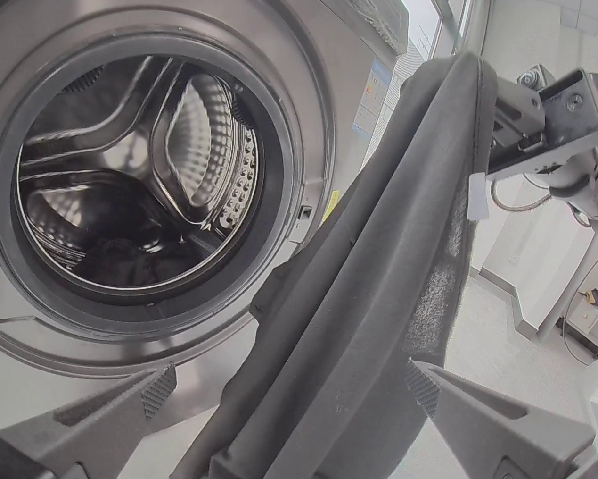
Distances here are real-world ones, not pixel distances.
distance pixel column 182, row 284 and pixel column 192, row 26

Roughly 31.4 centimeters.

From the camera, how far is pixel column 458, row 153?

Roughly 10.1 centimeters.

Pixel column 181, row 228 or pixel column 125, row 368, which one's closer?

Pixel column 125, row 368.

